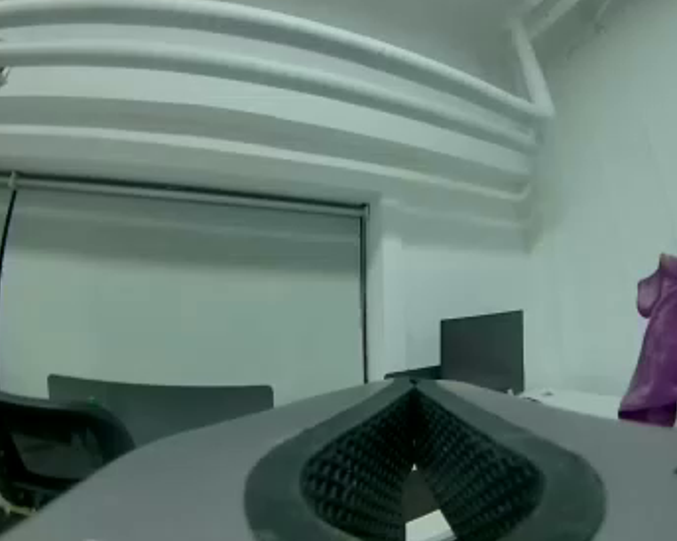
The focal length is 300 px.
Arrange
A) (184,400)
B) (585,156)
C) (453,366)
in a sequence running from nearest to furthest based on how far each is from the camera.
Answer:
(184,400), (453,366), (585,156)

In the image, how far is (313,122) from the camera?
1156 mm

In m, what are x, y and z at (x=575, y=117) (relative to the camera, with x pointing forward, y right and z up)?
(1.269, 1.404, 0.931)

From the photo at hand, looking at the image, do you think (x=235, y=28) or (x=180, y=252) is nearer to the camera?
(x=235, y=28)

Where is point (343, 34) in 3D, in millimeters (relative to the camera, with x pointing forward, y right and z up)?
(723, -19, 687)

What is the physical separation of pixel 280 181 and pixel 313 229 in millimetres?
295

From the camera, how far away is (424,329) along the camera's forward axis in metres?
1.288

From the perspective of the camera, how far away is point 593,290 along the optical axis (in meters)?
1.214

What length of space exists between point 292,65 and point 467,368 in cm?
128.0

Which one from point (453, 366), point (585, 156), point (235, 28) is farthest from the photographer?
point (585, 156)

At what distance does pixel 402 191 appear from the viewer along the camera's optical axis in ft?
4.473

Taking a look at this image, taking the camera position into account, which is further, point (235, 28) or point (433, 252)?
point (433, 252)

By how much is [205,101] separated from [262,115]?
230 mm

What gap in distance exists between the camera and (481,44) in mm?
1663

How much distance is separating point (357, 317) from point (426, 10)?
2158mm

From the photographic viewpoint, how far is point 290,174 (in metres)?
1.211

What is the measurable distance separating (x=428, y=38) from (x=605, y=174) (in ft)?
4.686

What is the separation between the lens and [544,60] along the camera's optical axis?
1446mm

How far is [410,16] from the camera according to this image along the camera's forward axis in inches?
60.37

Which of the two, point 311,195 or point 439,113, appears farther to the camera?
point 311,195

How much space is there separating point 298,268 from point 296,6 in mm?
1389

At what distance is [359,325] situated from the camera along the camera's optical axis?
4.672ft

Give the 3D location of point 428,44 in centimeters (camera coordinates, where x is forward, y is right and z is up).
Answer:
(153.2, 51.4, 147.2)
